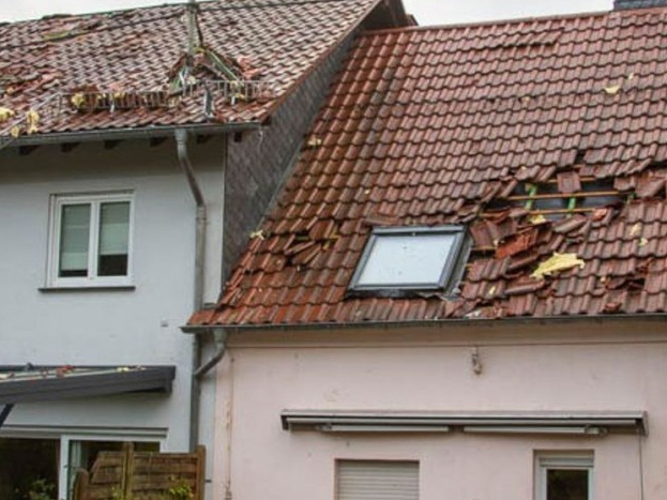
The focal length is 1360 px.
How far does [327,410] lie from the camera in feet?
50.2

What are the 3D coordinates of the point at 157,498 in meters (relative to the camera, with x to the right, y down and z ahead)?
(-1.87, 2.65, 14.42)

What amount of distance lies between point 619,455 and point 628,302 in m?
1.60

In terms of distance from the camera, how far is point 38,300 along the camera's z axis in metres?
16.9

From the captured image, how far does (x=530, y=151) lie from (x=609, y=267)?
2693 millimetres

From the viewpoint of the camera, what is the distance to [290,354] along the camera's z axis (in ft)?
51.2

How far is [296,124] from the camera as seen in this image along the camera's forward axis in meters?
18.4

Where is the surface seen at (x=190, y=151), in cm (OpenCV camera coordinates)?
(-173, -118, 1646)

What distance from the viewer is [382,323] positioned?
14807mm

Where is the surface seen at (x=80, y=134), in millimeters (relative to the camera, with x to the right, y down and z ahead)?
(-2987, -1365, 16132)

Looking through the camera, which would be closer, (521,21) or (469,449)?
(469,449)

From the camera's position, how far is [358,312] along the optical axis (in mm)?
15072

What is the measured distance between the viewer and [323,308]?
50.2ft

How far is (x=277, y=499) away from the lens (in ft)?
50.6

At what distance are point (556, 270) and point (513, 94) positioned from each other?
13.3 feet

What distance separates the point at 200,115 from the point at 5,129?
2547 millimetres

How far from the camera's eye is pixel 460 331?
14.8 metres

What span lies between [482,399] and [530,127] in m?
4.16

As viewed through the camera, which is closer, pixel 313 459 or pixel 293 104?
pixel 313 459

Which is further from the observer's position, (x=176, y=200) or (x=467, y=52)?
(x=467, y=52)

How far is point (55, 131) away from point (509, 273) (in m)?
5.69
